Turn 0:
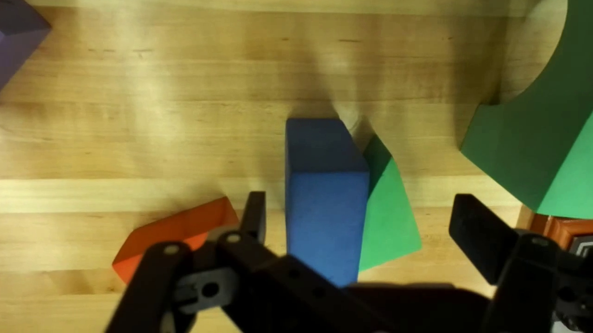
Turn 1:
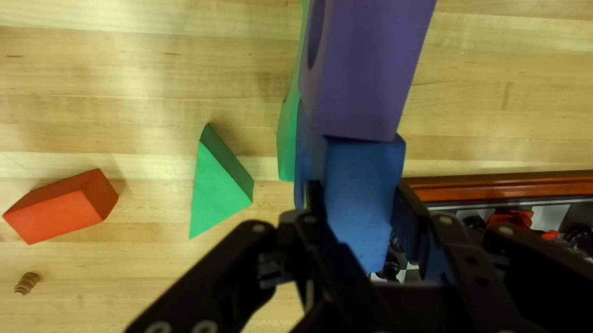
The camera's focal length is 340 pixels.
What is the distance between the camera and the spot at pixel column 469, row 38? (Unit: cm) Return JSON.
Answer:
{"result_cm": 27.7}
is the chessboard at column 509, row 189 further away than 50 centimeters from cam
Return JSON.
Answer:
{"result": false}
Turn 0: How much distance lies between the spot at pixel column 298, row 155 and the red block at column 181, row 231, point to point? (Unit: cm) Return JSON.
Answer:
{"result_cm": 10.0}
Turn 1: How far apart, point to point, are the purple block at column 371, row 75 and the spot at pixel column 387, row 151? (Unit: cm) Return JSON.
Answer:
{"result_cm": 3.5}
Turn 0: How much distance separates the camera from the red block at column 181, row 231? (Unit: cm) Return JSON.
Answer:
{"result_cm": 21.6}
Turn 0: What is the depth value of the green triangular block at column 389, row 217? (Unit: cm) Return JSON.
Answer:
{"result_cm": 20.9}
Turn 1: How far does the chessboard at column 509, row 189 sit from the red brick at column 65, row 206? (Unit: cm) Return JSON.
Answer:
{"result_cm": 40.8}
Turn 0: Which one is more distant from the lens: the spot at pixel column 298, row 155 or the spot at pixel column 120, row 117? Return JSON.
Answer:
{"result": "spot at pixel column 120, row 117"}
